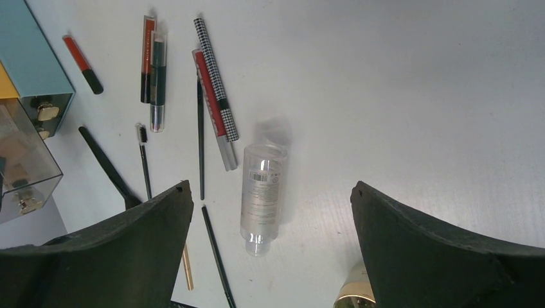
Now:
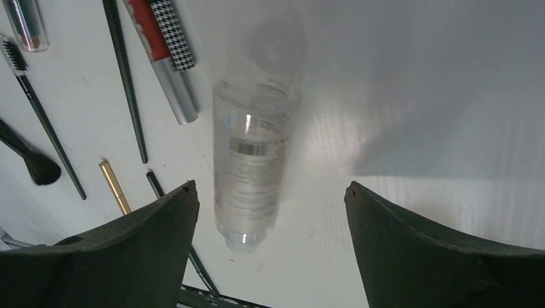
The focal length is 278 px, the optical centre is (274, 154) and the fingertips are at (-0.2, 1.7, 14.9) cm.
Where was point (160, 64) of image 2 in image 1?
[220, 138]
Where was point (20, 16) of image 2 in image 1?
[155, 114]
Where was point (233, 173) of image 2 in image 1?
[250, 192]
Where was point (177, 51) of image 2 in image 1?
[230, 132]
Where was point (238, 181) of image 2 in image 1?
[253, 197]
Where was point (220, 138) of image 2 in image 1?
[245, 175]
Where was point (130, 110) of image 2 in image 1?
[200, 165]
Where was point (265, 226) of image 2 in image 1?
[269, 232]
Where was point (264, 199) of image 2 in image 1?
[267, 210]
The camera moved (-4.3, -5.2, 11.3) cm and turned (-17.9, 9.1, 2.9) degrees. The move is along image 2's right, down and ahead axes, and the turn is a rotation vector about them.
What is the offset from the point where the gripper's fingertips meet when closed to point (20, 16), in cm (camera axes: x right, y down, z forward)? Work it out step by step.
Match in image 1: (155, 114)
Lens distortion: small
Without the rotation = (155, 114) rotated by (17.9, -9.1, -2.9) degrees = (77, 18)
Disparity in x = 77 - 20 = 57 px
Pixels from centre = 77 - 274 = -197 px
Depth = (focal length * move right - pixels from centre * move ahead) / disparity = (278 * (-4.3) - (-197) * 11.3) / 57 = (-1195.4 - (-2226.1)) / 57 = 1030.7 / 57 = 18.1 cm
Right of the camera ~ -16.7 cm
Down from the camera ~ -9.1 cm
From the fingertips = (right, down, depth) - fingertips = (-16.7, -9.1, 18.1) - (-0.2, 1.7, 14.9) = (-16.5, -10.8, 3.2) cm
Between the fingers? no
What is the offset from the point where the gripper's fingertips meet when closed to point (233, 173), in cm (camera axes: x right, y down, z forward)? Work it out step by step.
Match in image 1: (250, 192)
Lens distortion: small
Without the rotation = (250, 192) rotated by (17.9, -9.1, -2.9) degrees = (204, 106)
Disparity in y = 106 - 173 = -67 px
Pixels from centre = 106 - 154 = -48 px
Depth = (focal length * move down - pixels from centre * move ahead) / disparity = (278 * (-5.2) - (-48) * 11.3) / (-67) = (-1445.6 - (-542.4)) / (-67) = -903.2 / (-67) = 13.5 cm
Right of the camera = (x - centre x) * depth / focal length = (233 - 274) * 13.5 / 278 = -2.0 cm
Down from the camera = (y - centre y) * depth / focal length = (173 - 154) * 13.5 / 278 = 0.9 cm
From the fingertips = (right, down, depth) - fingertips = (-2.0, 0.9, 13.5) - (-0.2, 1.7, 14.9) = (-1.8, -0.8, -1.4) cm
Between the fingers? maybe
